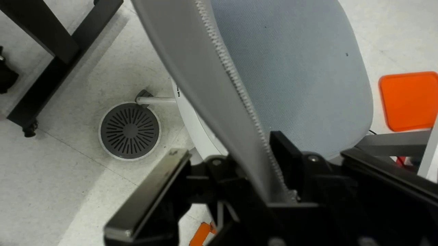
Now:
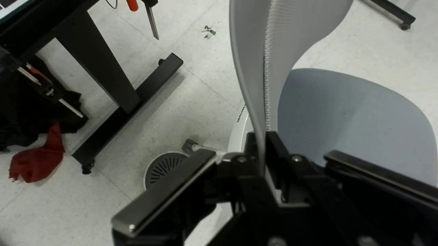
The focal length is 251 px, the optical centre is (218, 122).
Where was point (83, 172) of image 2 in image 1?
[26, 135]
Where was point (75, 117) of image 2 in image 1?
[2, 75]
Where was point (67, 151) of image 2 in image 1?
[1, 114]
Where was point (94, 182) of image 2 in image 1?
[42, 145]
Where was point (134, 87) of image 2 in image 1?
[70, 33]
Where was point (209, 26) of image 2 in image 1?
out of view
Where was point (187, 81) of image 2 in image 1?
[131, 23]
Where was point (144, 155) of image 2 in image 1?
[95, 109]
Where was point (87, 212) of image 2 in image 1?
[40, 176]
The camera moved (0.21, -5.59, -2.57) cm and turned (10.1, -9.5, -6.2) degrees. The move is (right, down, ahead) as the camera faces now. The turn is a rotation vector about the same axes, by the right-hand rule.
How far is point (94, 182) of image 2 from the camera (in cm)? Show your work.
Match in image 1: (42, 145)
Lens distortion: small
Without the rotation = (42, 145) rotated by (-10.1, 9.5, 6.2) degrees = (91, 170)
Shift in y = 170 - 182 = -12 px
Pixels from centre = 170 - 122 = 48 px
Depth = (focal length * move down - pixels from centre * move ahead) / shift = (251 * (-5.59) - 48 * (-2.57)) / (-12) = (-1403.09 - (-123.36)) / (-12) = -1279.73 / (-12) = 106.6 cm
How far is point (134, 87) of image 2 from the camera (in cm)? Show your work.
Match in image 1: (70, 33)
Lens distortion: small
Without the rotation = (70, 33) rotated by (-10.1, 9.5, 6.2) degrees = (134, 74)
Shift in y = 74 - 87 = -13 px
Pixels from centre = 74 - 122 = -48 px
Depth = (focal length * move down - pixels from centre * move ahead) / shift = (251 * (-5.59) - (-48) * (-2.57)) / (-13) = (-1403.09 - 123.36) / (-13) = -1526.45 / (-13) = 117.4 cm
